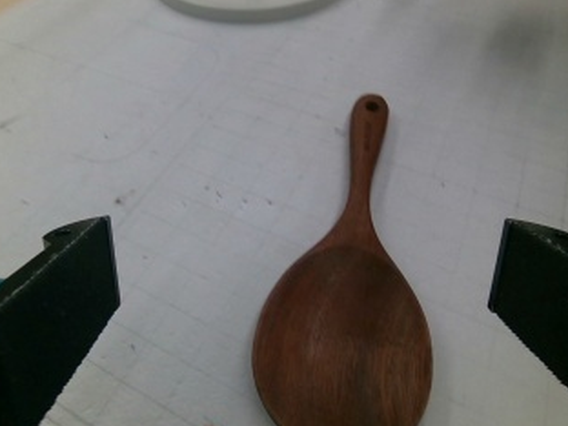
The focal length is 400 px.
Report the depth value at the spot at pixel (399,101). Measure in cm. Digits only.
28.7
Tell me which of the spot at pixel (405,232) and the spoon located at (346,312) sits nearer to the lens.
spoon located at (346,312)
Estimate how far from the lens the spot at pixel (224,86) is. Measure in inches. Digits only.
11.5
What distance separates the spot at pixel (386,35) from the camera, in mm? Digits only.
340
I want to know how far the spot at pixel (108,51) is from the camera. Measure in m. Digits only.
0.316
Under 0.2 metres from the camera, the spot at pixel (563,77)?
No
